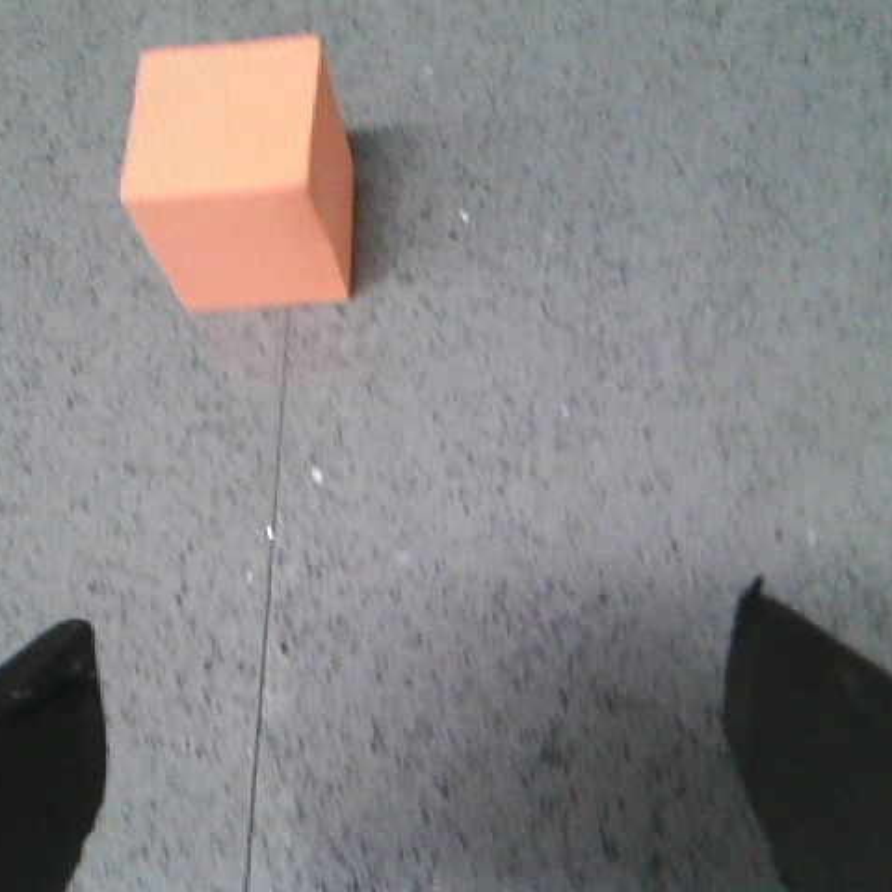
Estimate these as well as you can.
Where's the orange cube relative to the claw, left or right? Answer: Left
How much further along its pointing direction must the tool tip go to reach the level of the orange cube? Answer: Roughly 19.3 cm
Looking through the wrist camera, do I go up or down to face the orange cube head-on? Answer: Up
